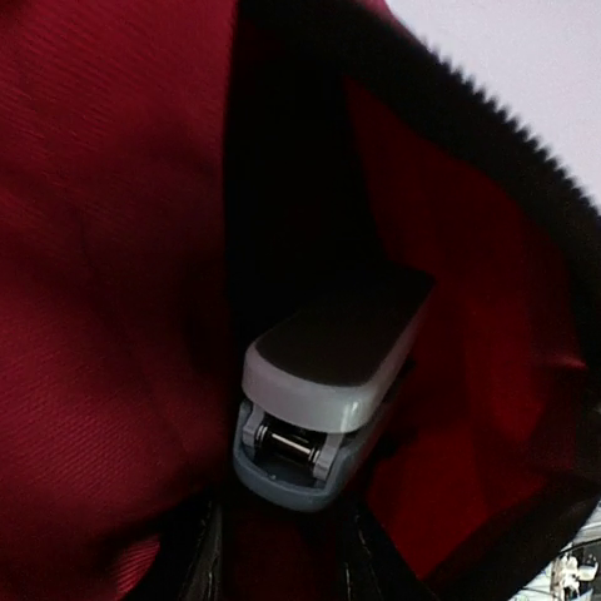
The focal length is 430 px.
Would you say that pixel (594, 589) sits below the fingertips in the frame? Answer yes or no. yes
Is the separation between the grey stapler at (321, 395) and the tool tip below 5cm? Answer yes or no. yes
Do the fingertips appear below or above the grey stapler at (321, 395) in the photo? below
